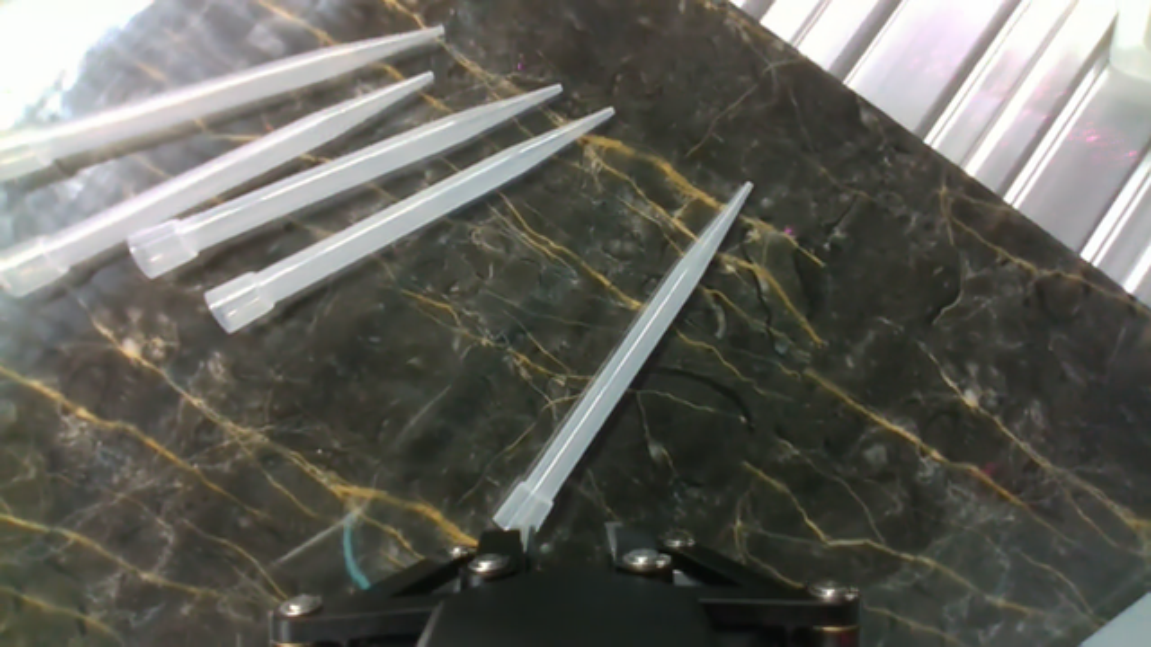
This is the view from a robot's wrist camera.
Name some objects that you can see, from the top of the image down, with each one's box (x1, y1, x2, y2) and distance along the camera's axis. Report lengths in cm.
ribbed silver metal panel: [732, 0, 1151, 302], 31.6 cm
translucent plastic pipette tip: [0, 27, 444, 182], 26.2 cm
translucent plastic pipette tip: [0, 72, 433, 297], 26.0 cm
translucent plastic pipette tip: [128, 84, 563, 279], 26.5 cm
translucent plastic pipette tip: [205, 108, 613, 332], 26.8 cm
translucent plastic pipette tip: [495, 183, 752, 536], 27.9 cm

